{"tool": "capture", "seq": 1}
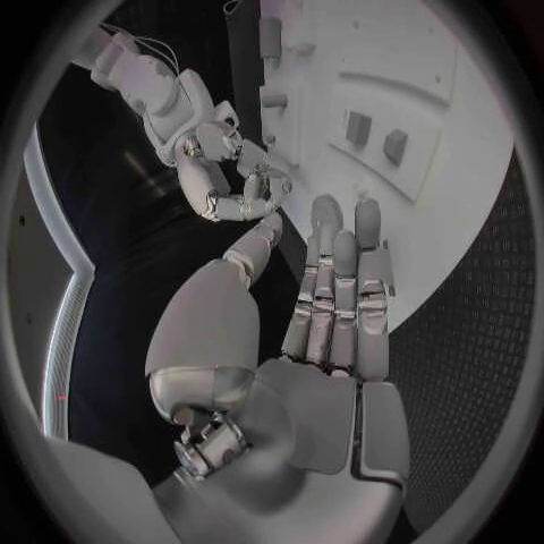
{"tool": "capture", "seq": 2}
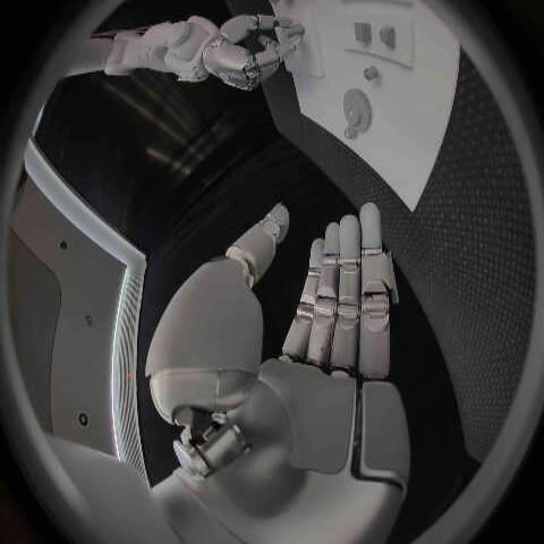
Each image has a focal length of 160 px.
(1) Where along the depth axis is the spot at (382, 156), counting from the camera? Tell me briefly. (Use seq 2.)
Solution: 180 mm, roughly.
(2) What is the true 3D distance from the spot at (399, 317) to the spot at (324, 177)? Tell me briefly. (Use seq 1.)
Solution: Around 165 mm, point to point.
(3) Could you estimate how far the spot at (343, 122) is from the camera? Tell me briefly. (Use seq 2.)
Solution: Roughly 217 mm.
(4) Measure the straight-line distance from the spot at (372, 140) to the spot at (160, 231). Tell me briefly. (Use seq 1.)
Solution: Just about 1501 mm.
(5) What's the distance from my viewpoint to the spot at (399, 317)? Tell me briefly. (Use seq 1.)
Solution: About 134 mm.
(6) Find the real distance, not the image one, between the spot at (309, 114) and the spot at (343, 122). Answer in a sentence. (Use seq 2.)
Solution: It comes to 142 mm.
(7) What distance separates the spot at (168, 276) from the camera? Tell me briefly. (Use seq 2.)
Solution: 1099 mm, roughly.
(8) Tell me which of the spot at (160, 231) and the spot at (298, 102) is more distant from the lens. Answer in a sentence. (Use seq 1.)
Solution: It's the spot at (160, 231).
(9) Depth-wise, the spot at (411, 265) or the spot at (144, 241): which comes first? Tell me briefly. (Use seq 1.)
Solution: Should be the spot at (411, 265).
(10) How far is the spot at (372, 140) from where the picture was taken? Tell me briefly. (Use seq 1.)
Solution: 102 mm or so.
